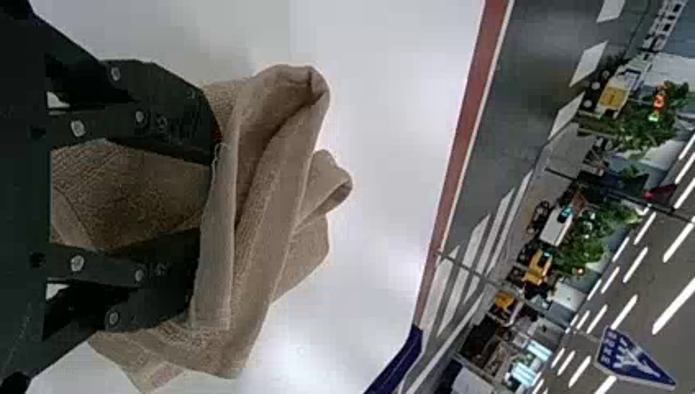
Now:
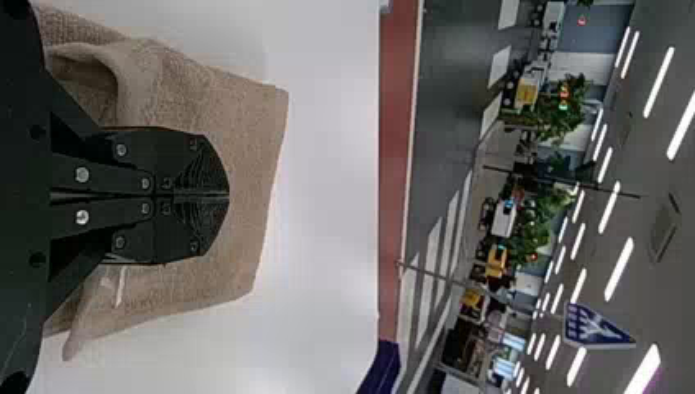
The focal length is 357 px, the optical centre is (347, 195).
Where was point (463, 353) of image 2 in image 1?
[483, 350]
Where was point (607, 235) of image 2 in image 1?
[672, 265]
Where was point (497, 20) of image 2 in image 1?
[598, 11]
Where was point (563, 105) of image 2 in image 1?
[653, 116]
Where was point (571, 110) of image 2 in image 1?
[662, 123]
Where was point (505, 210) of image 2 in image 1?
[560, 218]
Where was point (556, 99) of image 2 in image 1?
[647, 108]
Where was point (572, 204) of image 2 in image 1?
[638, 224]
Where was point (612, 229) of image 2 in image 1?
[679, 259]
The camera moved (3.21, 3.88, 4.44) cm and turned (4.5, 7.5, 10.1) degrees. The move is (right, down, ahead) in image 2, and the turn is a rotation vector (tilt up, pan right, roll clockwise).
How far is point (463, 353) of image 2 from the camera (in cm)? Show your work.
In image 1: (483, 350)
Lens distortion: small
Corrected for the turn = (483, 350) rotated by (-4.5, -7.5, -10.1) degrees = (462, 354)
Disparity in x = 462 − 463 = -1 px, too small to triangulate
Depth ≈ 798.4 cm
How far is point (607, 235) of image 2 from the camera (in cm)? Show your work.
In image 1: (672, 265)
Lens distortion: small
Corrected for the turn = (672, 265) rotated by (-4.5, -7.5, -10.1) degrees = (607, 236)
Disparity in y = 236 − 235 = 1 px, too small to triangulate
Depth ≈ 686.3 cm
